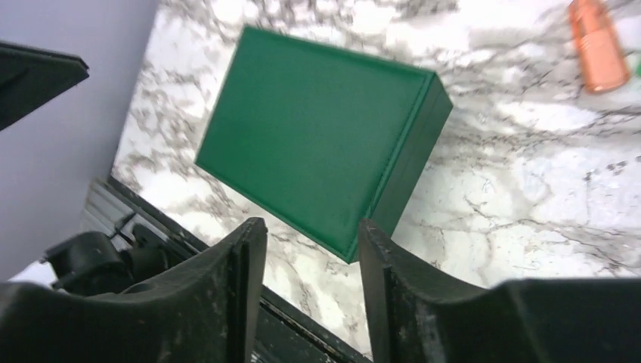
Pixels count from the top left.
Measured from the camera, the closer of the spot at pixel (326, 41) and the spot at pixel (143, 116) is the spot at pixel (326, 41).
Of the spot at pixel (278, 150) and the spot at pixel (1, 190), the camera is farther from the spot at pixel (1, 190).
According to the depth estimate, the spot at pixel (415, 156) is 29.8 cm from the camera.
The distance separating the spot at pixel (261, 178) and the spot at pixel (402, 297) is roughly 27.8 cm.
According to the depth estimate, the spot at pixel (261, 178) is 33.1 cm from the camera.
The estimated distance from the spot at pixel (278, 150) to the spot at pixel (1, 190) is 57.4 cm.
